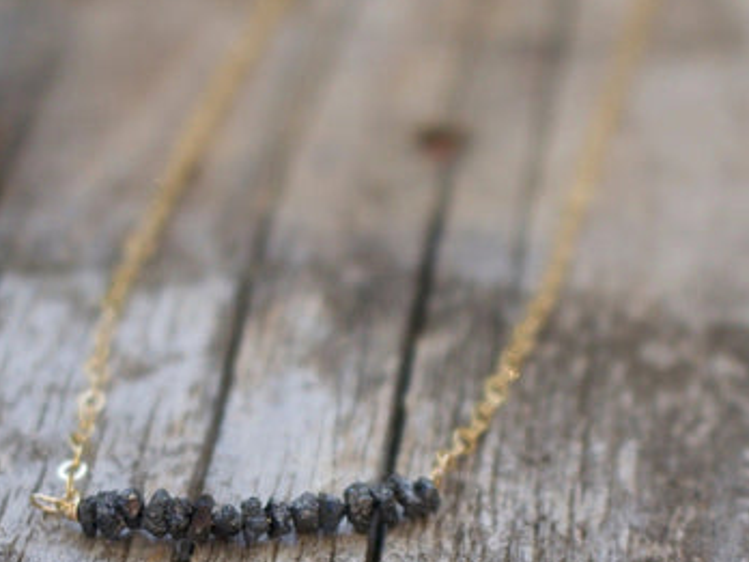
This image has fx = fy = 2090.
Could you estimate how far the beaded bar pendant near (x=257, y=513) is from the camera? -> 0.168 m
Estimate the distance that separates the beaded bar pendant near (x=257, y=513) and the spot at (x=612, y=138). -> 0.062 m
What's the depth to the spot at (x=575, y=276)? -> 0.191 m
